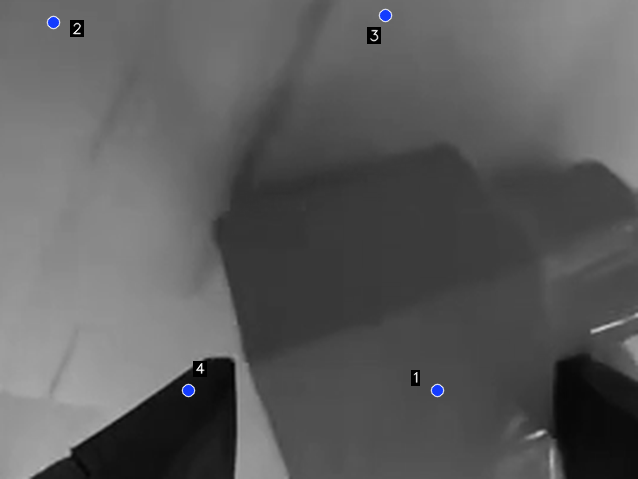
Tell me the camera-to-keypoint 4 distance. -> 0.093 metres.
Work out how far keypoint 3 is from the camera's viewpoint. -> 0.100 metres.
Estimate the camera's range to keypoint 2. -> 0.095 metres.
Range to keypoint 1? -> 0.098 metres.
